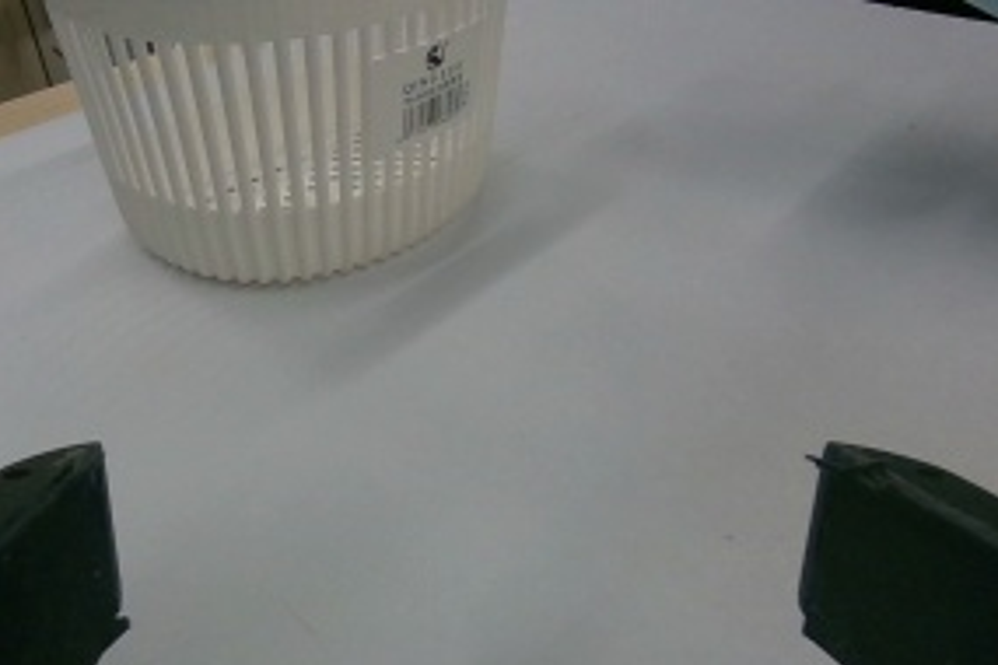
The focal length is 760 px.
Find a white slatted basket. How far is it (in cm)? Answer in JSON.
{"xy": [288, 113], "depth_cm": 21.8}
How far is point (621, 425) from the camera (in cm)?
21.4
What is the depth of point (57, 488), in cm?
8.0
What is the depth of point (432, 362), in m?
0.234
